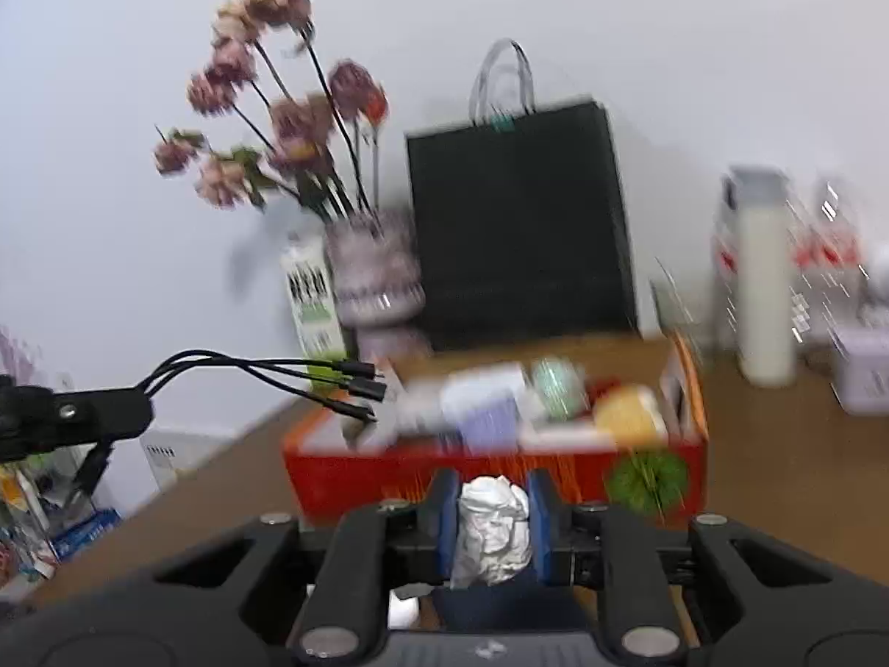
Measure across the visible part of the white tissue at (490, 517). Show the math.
Physical size: about 2.5 cm
Opposite edges: (490, 476), (490, 584)
Size in pixels = 584 - 476 = 108 px
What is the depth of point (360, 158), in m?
0.68
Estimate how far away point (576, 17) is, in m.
0.60
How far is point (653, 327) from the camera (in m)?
0.70
